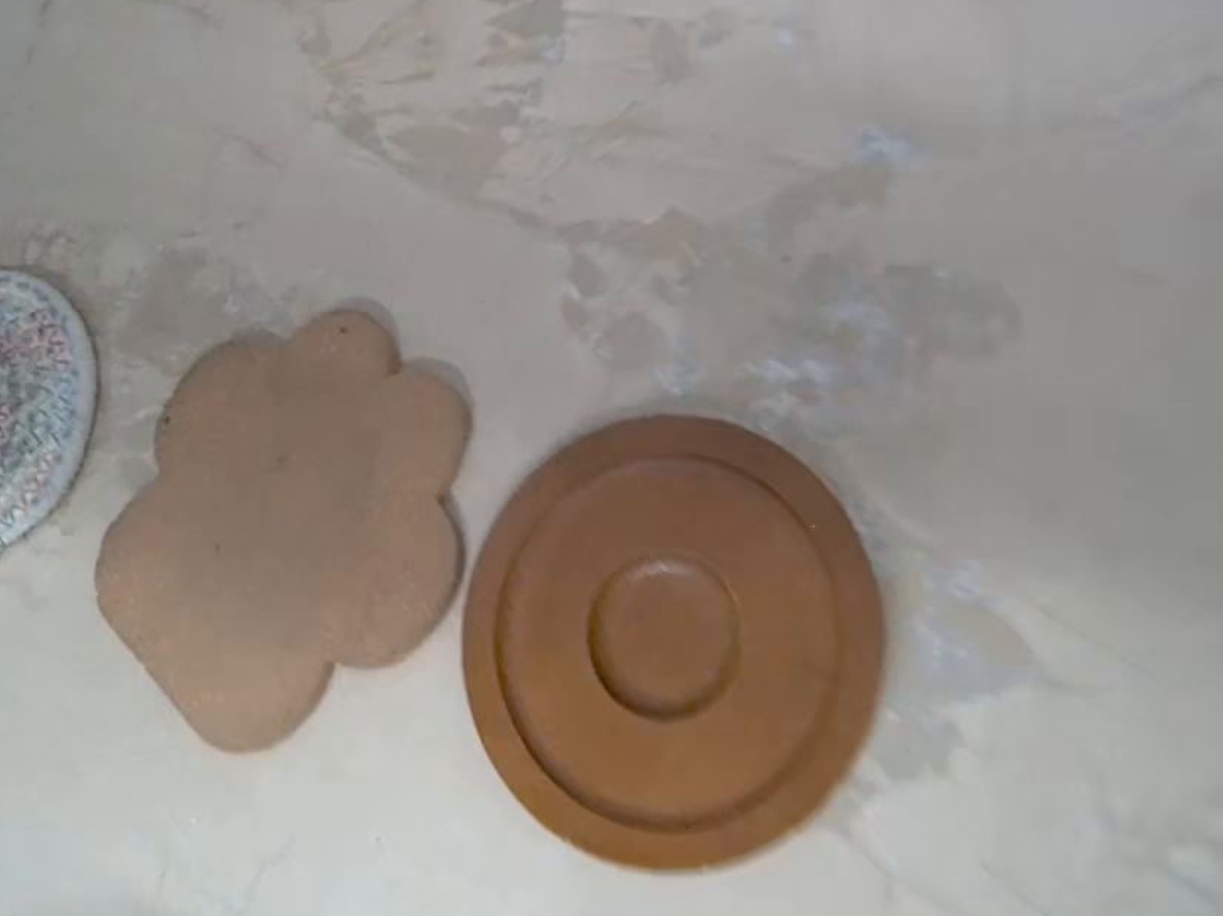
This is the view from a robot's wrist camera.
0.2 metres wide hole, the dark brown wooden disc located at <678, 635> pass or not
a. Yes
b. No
a
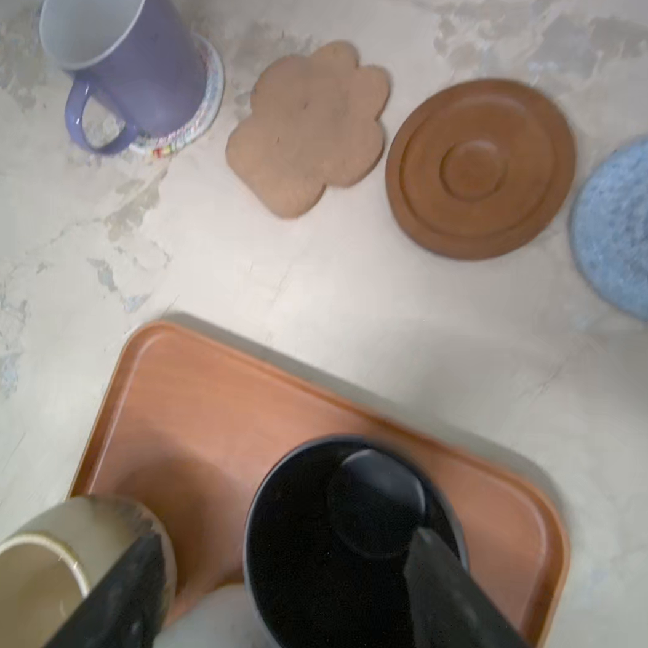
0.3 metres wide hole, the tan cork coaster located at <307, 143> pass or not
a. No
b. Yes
b
